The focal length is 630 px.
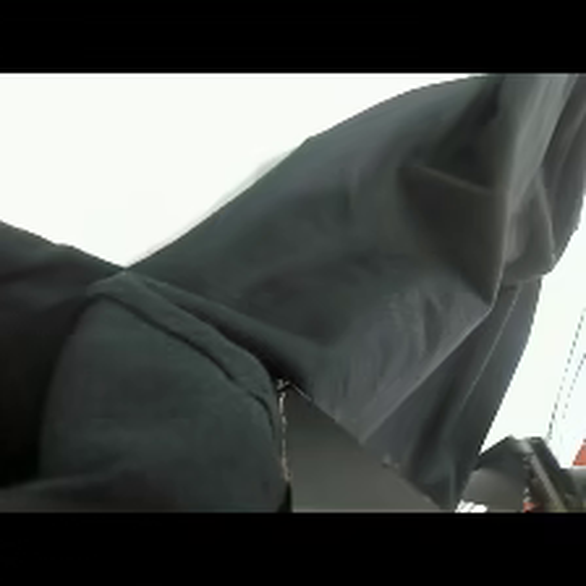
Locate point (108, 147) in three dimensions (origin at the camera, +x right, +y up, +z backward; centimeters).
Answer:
(-4.8, 4.5, -18.2)

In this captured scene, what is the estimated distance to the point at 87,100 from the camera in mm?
172

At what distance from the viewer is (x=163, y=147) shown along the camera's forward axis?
19.7cm

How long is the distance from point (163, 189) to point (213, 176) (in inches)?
0.88

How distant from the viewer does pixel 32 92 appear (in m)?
0.159

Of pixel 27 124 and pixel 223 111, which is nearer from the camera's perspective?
pixel 27 124

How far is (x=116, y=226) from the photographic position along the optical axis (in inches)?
7.58

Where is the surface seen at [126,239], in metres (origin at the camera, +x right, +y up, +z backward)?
(-0.046, 0.020, -0.197)

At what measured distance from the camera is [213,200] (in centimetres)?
22.1

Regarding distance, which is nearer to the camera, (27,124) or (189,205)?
(27,124)

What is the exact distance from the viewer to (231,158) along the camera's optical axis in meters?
0.222

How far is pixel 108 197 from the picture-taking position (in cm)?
18.7

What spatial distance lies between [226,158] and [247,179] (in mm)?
14

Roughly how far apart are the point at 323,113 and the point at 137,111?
92mm

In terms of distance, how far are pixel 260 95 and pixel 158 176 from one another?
0.052 metres

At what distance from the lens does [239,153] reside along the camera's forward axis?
224 millimetres

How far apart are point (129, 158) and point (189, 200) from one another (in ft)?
0.098

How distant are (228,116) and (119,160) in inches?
1.85

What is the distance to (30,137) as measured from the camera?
162 mm

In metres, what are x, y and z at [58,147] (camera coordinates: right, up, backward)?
(-0.058, 0.042, -0.169)
